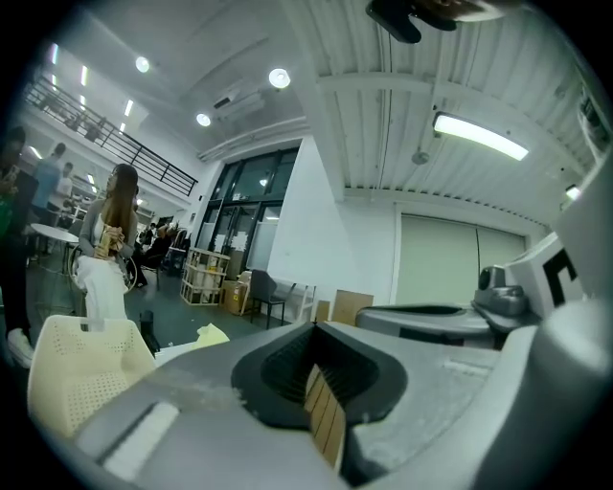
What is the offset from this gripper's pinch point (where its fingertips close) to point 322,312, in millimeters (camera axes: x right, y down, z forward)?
(175, 984, 2195)

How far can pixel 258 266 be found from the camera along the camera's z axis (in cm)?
330.8

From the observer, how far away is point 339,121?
4.262ft

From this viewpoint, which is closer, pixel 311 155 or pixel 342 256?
pixel 342 256

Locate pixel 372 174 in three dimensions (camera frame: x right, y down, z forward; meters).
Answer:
(0.977, -1.228, 2.070)

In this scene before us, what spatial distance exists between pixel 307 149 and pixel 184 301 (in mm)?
4156

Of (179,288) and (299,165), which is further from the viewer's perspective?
(299,165)

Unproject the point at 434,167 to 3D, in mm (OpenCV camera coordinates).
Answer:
(1741, -1189, 1504)

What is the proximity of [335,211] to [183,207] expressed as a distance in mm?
5546

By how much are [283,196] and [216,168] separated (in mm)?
3392

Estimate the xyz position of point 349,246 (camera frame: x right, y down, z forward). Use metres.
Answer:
(0.652, -0.073, 2.446)

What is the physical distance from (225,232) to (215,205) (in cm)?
126.1

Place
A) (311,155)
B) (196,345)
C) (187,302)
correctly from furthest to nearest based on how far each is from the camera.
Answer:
(311,155), (187,302), (196,345)

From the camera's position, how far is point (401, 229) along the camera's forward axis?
2341mm

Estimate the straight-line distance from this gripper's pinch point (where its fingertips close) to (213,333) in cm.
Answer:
61.3

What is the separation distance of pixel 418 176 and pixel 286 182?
10.100 feet

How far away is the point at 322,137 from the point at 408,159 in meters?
1.216

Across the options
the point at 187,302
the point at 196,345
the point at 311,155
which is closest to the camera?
the point at 196,345

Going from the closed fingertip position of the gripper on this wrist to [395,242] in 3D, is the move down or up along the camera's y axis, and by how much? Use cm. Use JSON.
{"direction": "up", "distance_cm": 18.8}

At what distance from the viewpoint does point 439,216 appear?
2158 mm

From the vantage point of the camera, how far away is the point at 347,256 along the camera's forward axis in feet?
7.958

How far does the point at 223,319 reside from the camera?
175.1 cm

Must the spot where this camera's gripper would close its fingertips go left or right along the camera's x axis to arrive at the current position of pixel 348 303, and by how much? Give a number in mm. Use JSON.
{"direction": "right", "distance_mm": 586}

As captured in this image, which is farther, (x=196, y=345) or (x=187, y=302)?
(x=187, y=302)

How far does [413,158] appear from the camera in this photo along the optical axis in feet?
3.938

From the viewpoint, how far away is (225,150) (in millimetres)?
4167

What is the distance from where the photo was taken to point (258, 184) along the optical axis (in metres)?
3.969
